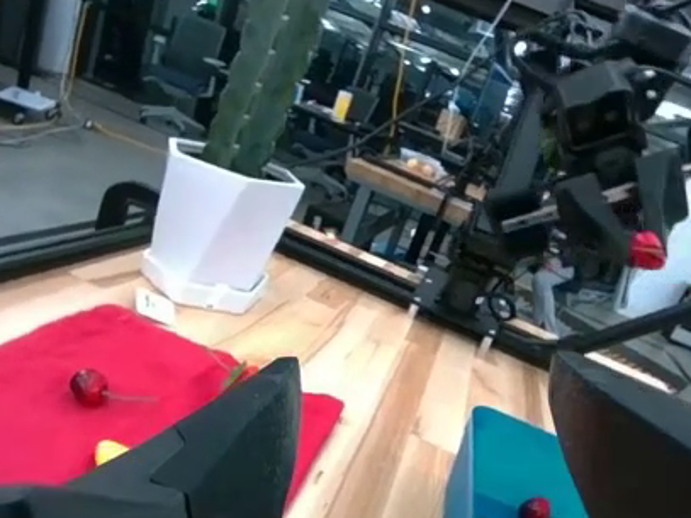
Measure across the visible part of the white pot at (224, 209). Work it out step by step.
Real size ≈ 11.7 cm
Edge pixels: (156, 212), (273, 249)
Apparent size = √((273 - 156)² + (249 - 212)²) = 123 px
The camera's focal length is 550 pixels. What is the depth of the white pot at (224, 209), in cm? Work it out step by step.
Distance from the camera = focal length · real size / apparent size = 550 · 11.7 / 123 = 52.3 cm
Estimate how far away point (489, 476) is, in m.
0.434
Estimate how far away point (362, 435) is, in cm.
45.4
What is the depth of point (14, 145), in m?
3.297
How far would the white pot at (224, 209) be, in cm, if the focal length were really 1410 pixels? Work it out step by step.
Distance from the camera = focal length · real size / apparent size = 1410 · 11.7 / 123 = 134.1 cm
